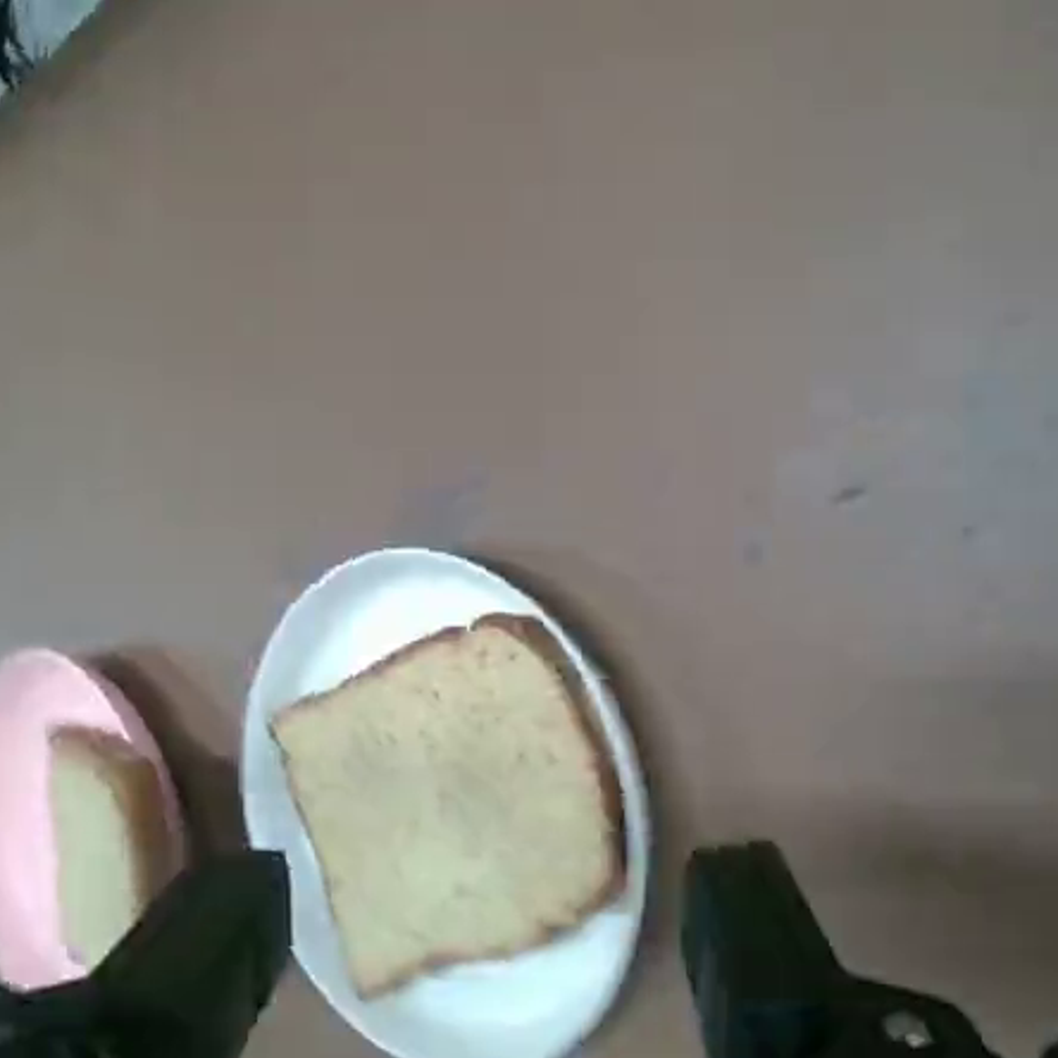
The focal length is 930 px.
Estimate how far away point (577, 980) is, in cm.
29.4
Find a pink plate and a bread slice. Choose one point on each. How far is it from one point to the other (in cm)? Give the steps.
Pink plate: pixel (36, 689), depth ≈ 48.4 cm
Bread slice: pixel (451, 773), depth ≈ 30.6 cm
Difference in the image plane ≈ 23.9 cm
Depth difference = 48.4 - 30.6 = 17.8 cm
Straight-line distance = √(difference in the image plane² + depth difference²) = √(23.9² + 17.8²) = 29.8 cm
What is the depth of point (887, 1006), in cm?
9.5
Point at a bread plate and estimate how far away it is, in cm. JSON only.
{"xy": [482, 1018], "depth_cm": 32.0}
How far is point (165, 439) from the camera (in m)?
0.437
